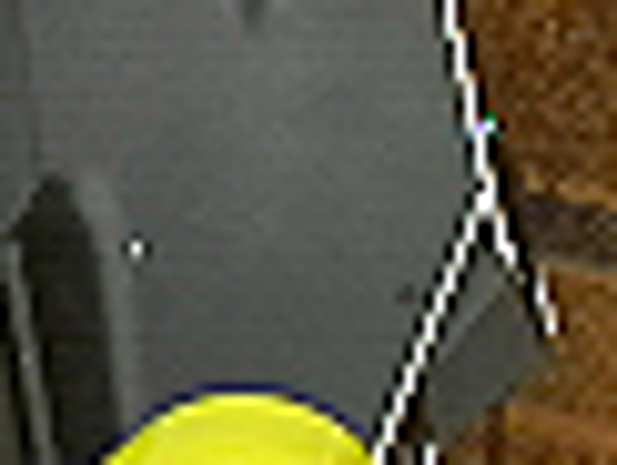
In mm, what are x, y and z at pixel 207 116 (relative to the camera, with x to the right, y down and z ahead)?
(-51, -58, 467)

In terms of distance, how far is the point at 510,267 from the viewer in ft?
1.365

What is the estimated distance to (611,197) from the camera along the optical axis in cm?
69.1

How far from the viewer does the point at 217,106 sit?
0.467 m

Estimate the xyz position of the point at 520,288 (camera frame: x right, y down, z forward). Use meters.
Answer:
(0.097, 0.026, 0.422)

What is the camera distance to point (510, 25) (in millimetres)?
724

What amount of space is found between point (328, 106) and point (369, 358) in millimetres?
125

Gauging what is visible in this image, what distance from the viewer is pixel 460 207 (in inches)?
16.73

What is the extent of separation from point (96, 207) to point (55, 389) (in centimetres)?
9.5

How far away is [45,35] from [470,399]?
0.299 metres

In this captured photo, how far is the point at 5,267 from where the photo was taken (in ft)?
1.535

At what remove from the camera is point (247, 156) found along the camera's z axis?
457 mm

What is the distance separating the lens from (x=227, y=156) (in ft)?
1.507

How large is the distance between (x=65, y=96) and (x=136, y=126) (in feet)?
0.155

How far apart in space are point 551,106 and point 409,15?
290 millimetres

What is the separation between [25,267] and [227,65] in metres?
0.146

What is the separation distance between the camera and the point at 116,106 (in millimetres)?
483

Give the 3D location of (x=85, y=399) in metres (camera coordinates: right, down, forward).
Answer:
(-0.110, 0.082, 0.442)
